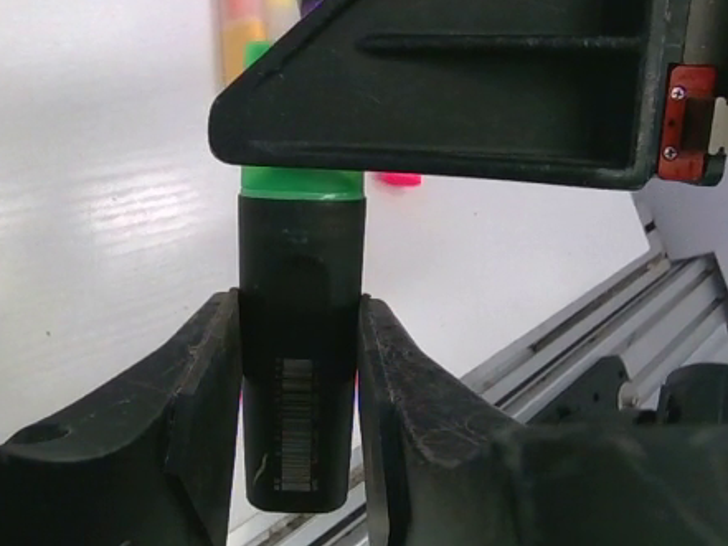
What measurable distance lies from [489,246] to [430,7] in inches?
13.34

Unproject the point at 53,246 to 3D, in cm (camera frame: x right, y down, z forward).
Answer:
(-12.7, -1.1, 25.7)

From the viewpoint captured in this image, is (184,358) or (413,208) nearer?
(184,358)

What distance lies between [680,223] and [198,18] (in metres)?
0.503

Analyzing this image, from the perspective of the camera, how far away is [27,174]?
0.254 m

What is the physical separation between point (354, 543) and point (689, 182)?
275mm

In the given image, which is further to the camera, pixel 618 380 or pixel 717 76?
pixel 618 380

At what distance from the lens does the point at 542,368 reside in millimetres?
462

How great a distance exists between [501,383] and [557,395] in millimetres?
46

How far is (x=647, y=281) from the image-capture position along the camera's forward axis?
590 mm

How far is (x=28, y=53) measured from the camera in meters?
0.262

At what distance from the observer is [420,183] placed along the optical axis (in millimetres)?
392

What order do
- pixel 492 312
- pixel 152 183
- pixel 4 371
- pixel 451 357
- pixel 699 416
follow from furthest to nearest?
pixel 492 312, pixel 451 357, pixel 699 416, pixel 152 183, pixel 4 371

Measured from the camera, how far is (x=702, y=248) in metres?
0.629

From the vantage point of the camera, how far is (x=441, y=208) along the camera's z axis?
41.4 cm

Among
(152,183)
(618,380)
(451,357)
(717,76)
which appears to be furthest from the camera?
(618,380)

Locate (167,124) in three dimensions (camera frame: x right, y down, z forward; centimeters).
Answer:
(-9.4, -7.1, 29.9)

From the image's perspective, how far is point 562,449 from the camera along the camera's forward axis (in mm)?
35

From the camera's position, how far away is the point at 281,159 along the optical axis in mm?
119

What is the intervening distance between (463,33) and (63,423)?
0.085 metres

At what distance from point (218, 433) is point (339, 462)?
4.7 centimetres

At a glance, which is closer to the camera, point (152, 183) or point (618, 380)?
point (152, 183)

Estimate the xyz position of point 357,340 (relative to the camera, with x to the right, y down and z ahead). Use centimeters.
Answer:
(-0.2, 1.4, 13.4)
